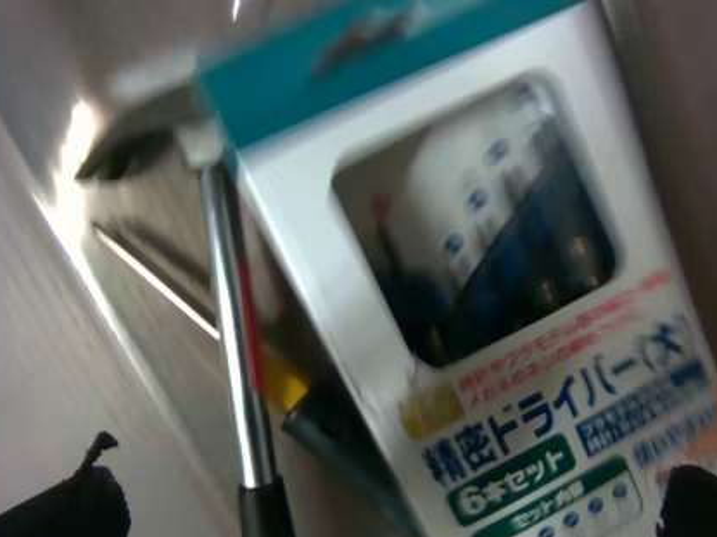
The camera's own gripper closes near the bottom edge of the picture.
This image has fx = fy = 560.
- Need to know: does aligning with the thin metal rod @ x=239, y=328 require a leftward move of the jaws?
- yes
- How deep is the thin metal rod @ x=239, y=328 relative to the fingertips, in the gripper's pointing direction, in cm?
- 5.6 cm or so.
